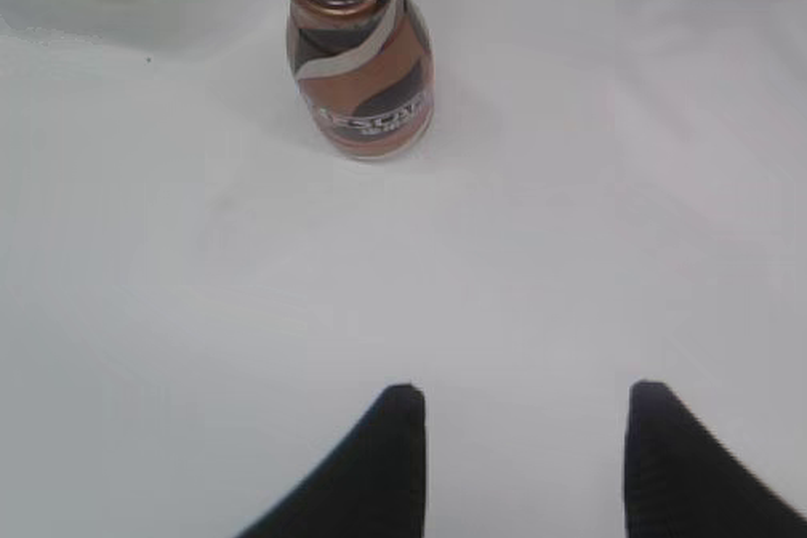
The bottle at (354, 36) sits 19.2 centimeters from the gripper's fingertips.
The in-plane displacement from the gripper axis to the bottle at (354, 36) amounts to 5.9 centimeters to the left and 3.8 centimeters up.
